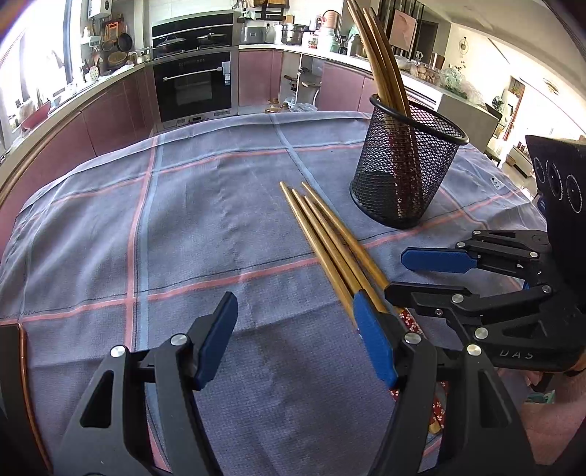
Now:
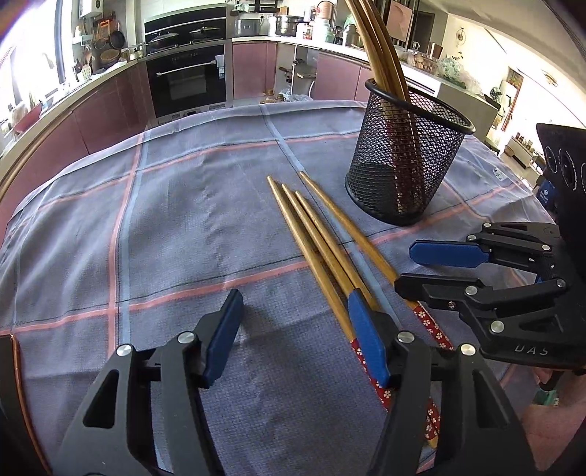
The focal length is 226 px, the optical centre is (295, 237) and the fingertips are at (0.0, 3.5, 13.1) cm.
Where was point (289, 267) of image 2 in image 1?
[300, 263]
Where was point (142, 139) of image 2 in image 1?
[157, 142]
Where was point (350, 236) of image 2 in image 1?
[354, 238]
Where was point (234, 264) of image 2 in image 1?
[250, 259]
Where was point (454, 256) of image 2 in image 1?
[444, 263]
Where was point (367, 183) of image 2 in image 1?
[371, 189]
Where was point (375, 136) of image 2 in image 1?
[377, 146]
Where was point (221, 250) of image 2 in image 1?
[237, 246]
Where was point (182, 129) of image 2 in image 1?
[195, 134]
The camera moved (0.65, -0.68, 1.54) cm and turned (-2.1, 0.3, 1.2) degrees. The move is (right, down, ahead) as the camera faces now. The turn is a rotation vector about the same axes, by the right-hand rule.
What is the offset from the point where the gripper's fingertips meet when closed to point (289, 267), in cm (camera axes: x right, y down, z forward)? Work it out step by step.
Same point in image 1: (300, 263)
Lens distortion: too large to triangulate
Depth by eye ≈ 13.8 cm
Right of the camera = (x − centre x) × depth / focal length = (289 − 295) × 13.8 / 226 = -0.4 cm
Down from the camera = (y − centre y) × depth / focal length = (267 − 237) × 13.8 / 226 = 1.8 cm
Offset = (right, down, depth) − fingertips = (-0.4, 1.8, 13.8) − (0.0, 3.5, 13.1) = (-0.4, -1.7, 0.7) cm
Between the fingers? maybe
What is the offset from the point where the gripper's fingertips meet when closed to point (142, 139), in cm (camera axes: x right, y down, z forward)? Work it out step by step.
Same point in image 1: (157, 142)
Lens distortion: too large to triangulate
Depth by eye ≈ 21.6 cm
Right of the camera ≈ -19.1 cm
Down from the camera ≈ -12.2 cm
Offset = (right, down, depth) − fingertips = (-19.1, -12.2, 21.6) − (0.0, 3.5, 13.1) = (-19.1, -15.7, 8.5) cm
Between the fingers? no
